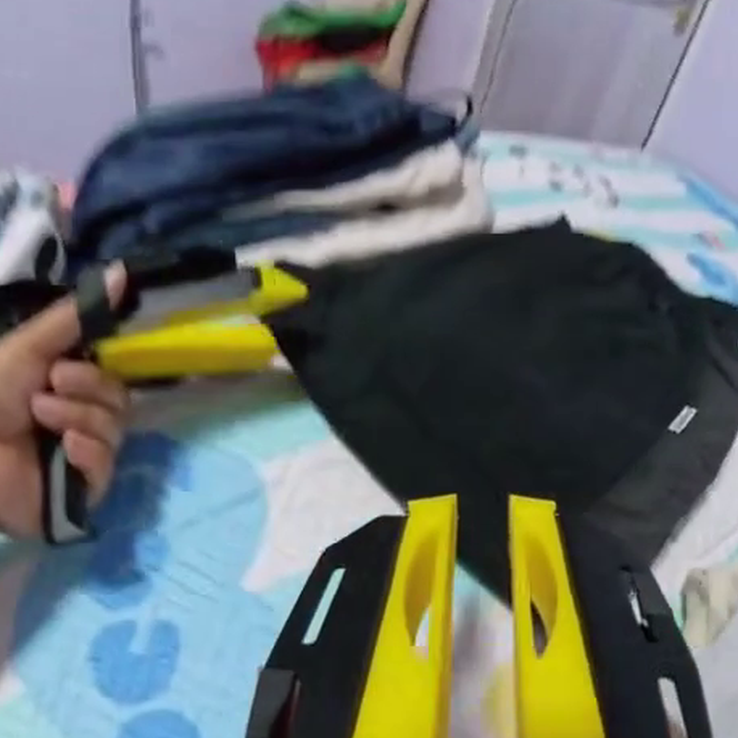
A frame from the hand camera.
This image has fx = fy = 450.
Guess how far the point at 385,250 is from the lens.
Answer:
The image puts the point at 385,250 at a depth of 45.7 centimeters.
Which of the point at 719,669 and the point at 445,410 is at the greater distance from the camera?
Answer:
Between the point at 719,669 and the point at 445,410, the one lying at greater depth is the point at 445,410.
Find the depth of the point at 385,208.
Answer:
From the viewpoint of this photo, the point at 385,208 is 46.7 centimeters away.
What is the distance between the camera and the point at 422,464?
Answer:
The image puts the point at 422,464 at a depth of 31.2 centimeters.
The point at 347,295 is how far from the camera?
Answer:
The estimated depth of the point at 347,295 from the camera is 42.5 centimeters.
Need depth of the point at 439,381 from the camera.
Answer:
The estimated depth of the point at 439,381 from the camera is 36.1 centimeters.
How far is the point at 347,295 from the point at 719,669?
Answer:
Measured point to point, the point at 347,295 and the point at 719,669 are 40.2 centimeters apart.
